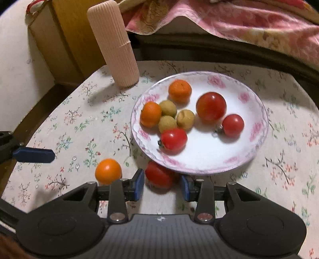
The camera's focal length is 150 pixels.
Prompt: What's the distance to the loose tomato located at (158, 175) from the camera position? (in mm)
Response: 150

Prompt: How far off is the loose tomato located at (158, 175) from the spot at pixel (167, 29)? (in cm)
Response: 29.1

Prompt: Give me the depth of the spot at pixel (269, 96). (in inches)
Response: 8.2

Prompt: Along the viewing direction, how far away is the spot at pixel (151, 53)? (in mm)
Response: 299

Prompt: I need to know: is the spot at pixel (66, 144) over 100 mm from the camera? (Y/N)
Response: Y

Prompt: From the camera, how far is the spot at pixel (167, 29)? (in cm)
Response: 25.5

